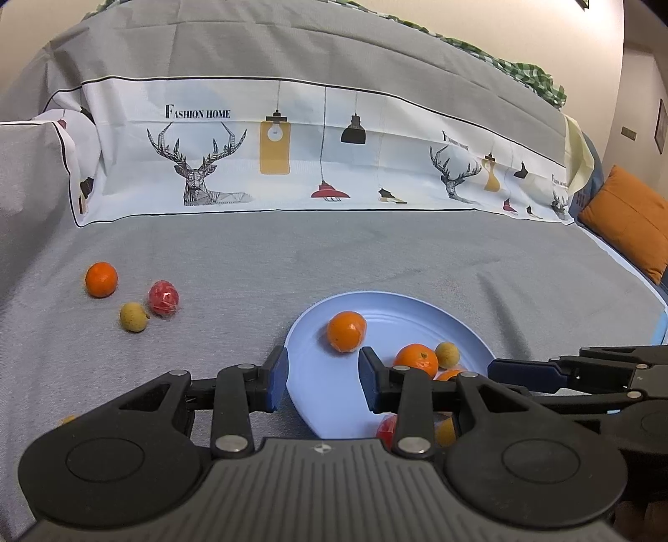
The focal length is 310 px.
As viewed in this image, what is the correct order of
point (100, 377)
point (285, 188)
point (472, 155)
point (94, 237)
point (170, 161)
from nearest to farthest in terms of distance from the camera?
point (100, 377), point (94, 237), point (170, 161), point (285, 188), point (472, 155)

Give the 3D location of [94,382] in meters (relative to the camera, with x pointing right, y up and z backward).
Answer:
(-0.183, -0.082, -0.186)

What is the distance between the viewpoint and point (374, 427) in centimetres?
21.3

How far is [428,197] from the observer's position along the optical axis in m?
0.70

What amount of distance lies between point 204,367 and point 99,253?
0.23m

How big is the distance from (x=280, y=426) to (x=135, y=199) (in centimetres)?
46.0

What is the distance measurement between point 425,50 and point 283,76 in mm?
379

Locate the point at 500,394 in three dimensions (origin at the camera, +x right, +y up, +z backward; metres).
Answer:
(0.053, -0.035, -0.078)

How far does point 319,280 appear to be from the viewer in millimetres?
364

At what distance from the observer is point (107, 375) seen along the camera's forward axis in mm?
197

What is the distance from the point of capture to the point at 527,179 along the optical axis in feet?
2.76

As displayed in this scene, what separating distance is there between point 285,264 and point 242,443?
12.90 inches

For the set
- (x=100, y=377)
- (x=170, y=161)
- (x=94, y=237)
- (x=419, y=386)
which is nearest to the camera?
(x=419, y=386)

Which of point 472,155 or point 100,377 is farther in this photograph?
point 472,155

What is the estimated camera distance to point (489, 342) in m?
0.32

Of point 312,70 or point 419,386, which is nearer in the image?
point 419,386

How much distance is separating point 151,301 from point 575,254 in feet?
3.12

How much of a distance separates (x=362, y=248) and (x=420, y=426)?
39.0 cm

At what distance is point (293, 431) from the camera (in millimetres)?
201

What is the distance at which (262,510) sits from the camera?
1.63 inches

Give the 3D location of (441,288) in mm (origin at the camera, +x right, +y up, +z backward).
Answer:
(155, -13, -396)

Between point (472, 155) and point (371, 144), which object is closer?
point (371, 144)

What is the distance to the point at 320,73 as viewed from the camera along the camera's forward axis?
53.3 centimetres
